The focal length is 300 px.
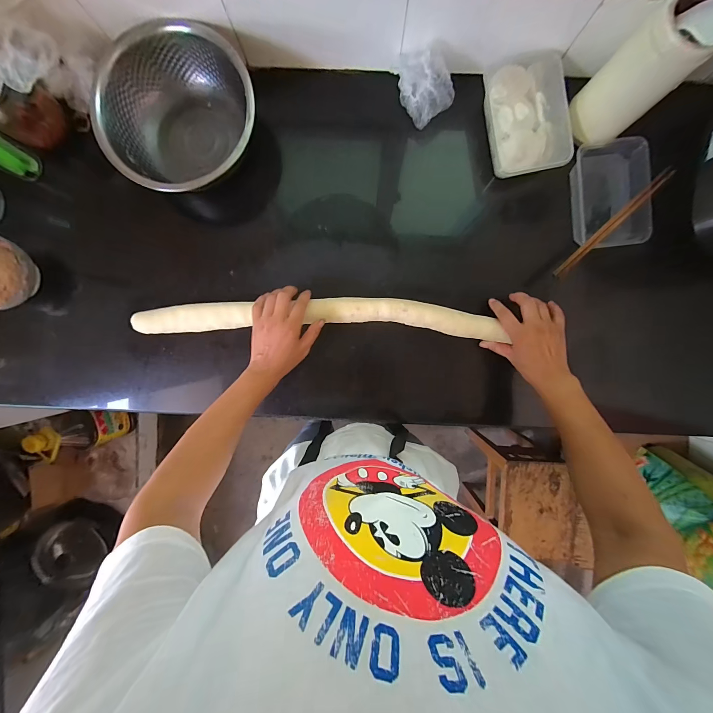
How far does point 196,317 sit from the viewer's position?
488 mm

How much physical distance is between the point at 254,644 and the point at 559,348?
475 mm

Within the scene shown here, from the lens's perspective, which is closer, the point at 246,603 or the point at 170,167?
the point at 246,603

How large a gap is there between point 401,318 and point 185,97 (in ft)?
1.65

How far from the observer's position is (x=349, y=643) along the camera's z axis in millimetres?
163

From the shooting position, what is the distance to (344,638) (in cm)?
16.5

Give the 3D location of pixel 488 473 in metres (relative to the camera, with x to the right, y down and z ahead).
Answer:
(0.459, 0.407, 1.045)

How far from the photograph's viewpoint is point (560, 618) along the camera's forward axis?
0.610 feet

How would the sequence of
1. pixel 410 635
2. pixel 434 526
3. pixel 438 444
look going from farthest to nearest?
1. pixel 438 444
2. pixel 434 526
3. pixel 410 635

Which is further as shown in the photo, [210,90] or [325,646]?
[210,90]

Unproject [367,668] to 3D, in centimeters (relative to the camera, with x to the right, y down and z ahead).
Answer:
(0.6, 15.9, 15.4)

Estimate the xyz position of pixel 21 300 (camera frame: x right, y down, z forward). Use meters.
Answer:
(-0.546, -0.092, 0.491)

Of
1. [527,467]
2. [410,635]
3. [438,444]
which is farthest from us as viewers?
[438,444]

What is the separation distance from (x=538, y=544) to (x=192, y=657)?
1051 mm

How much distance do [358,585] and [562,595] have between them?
0.14 meters

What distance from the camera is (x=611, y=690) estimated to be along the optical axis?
156 mm

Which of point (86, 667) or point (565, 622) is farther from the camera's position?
point (565, 622)

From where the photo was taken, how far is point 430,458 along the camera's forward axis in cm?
49.3

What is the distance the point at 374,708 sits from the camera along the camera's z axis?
0.14 meters

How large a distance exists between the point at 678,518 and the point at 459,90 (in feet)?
3.31

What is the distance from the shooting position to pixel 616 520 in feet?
1.07

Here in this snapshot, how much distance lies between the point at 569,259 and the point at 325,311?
39.6 cm

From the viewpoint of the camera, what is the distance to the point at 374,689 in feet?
0.48
